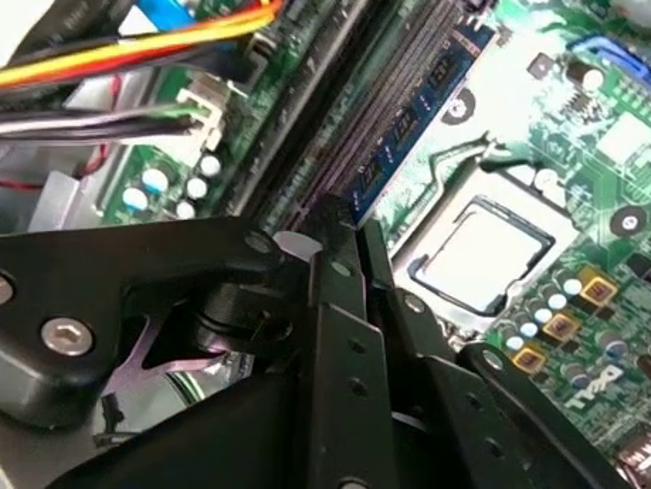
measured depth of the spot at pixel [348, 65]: 0.166 m
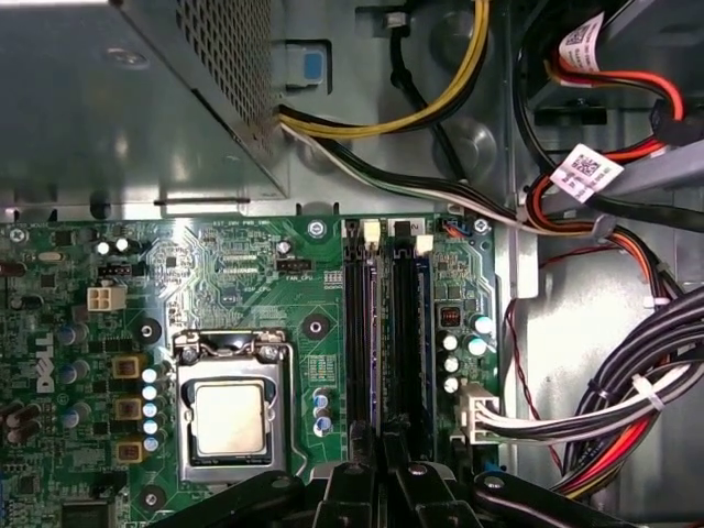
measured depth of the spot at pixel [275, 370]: 0.190 m
